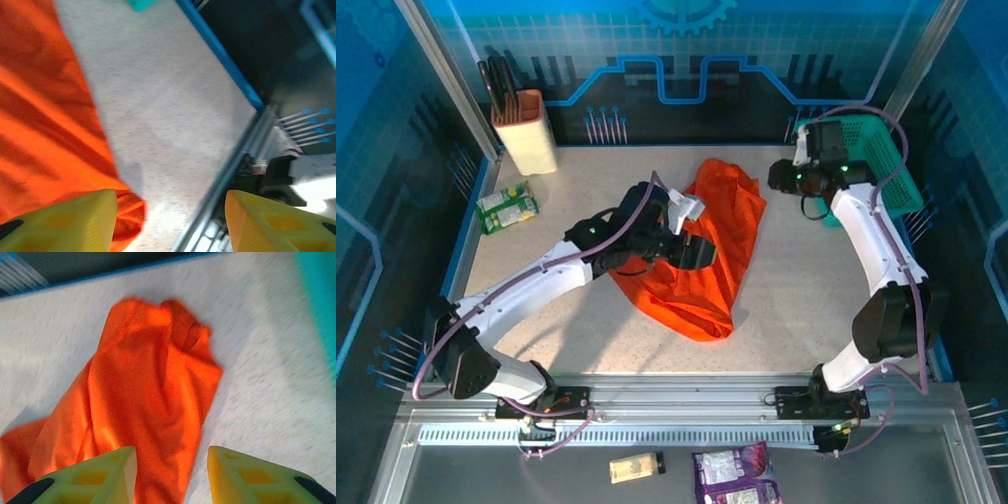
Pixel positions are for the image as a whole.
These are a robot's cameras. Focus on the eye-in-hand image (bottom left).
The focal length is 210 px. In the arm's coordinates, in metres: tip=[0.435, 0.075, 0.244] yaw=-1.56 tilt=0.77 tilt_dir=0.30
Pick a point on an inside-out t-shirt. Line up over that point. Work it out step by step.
Inside-out t-shirt: pixel (152, 383)
Spot straight below the gripper: (212, 443)
Offset right in the image ≈ -0.087 m
Offset up in the image ≈ 0.093 m
Image right, in the arm's axes = (cos(yaw), sin(yaw)) = (cos(-1.56), sin(-1.56)) = (0.011, -1.000)
Image up, in the arm's axes = (-sin(yaw), cos(yaw)) = (1.000, 0.011)
Move = offset right × image right + offset up × image up = -0.087 × (0.011, -1.000) + 0.093 × (1.000, 0.011) = (0.092, 0.088) m
Goal = tip + move = (0.435, 0.075) + (0.092, 0.088) = (0.527, 0.163) m
Length of the move = √(0.092² + 0.088²) = 0.127 m
Lined up before the move (within 0.02 m)? 0.127 ≥ 0.02, so no
